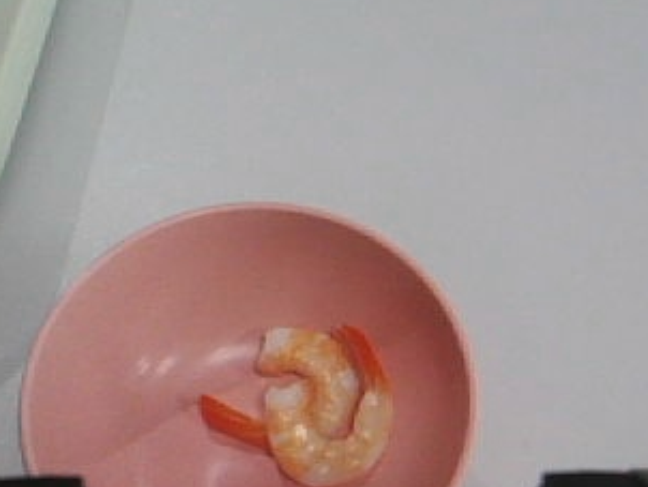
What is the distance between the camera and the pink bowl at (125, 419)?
Close to 0.346 meters.
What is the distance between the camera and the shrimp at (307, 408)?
Close to 0.351 meters.
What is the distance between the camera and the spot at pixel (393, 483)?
Close to 0.332 meters.
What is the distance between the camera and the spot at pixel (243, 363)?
Close to 0.365 meters.
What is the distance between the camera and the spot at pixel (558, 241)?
Close to 0.411 meters.
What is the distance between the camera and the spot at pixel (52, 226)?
Close to 0.414 meters.
